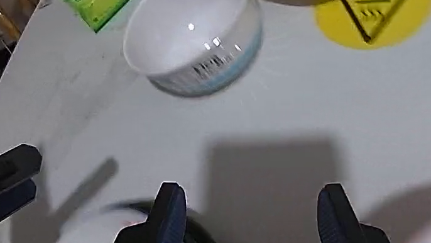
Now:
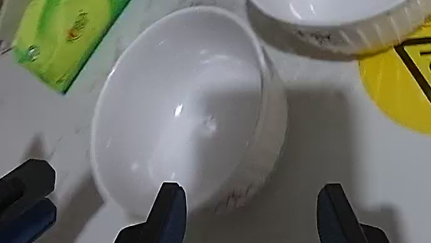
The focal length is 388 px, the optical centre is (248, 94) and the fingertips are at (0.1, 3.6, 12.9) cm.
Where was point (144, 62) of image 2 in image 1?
out of view
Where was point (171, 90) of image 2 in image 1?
[184, 12]
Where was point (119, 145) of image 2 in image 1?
[142, 43]
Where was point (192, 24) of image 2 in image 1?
out of view
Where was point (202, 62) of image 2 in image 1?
out of view
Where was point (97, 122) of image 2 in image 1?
[130, 25]
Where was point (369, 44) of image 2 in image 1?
out of view
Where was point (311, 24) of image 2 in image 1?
out of view
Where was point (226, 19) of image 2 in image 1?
out of view
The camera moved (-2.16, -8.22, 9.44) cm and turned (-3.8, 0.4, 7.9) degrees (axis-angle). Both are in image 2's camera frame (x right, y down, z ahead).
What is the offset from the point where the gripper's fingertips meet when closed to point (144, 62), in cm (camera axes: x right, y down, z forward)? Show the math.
Same point in image 1: out of view, so can't triangulate
Depth ≈ 22.7 cm
Right of the camera ≈ -6.3 cm
Down from the camera ≈ -2.0 cm
Offset = (right, down, depth) - fingertips = (-6.3, -2.0, 22.7) - (0.1, 3.6, 12.9) = (-6.4, -5.6, 9.8) cm
Between the fingers? no
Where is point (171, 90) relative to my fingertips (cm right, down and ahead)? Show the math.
Same point in image 1: (184, 12)
Lens distortion: small
With the camera's turn undone = (184, 12) rotated by (3.8, -0.4, -7.9) degrees = (168, -5)
Parallax in y = -5 - 90 = -95 px
Pixels from centre = -5 - 94 = -99 px
Depth = (focal length × move down - pixels from centre × move ahead) / parallax = (388 × (-8.22) - (-99) × 9.44) / (-95) = (-3189.36 - (-934.56)) / (-95) = -2254.8 / (-95) = 23.7 cm
Right of the camera = (x - centre x) × depth / focal length = (171 - 248) × 23.7 / 388 = -4.7 cm
Down from the camera = (y - centre y) × depth / focal length = (90 - 94) × 23.7 / 388 = -0.2 cm
Offset = (right, down, depth) - fingertips = (-4.7, -0.2, 23.7) - (0.1, 3.6, 12.9) = (-4.8, -3.8, 10.8) cm
Between the fingers? no
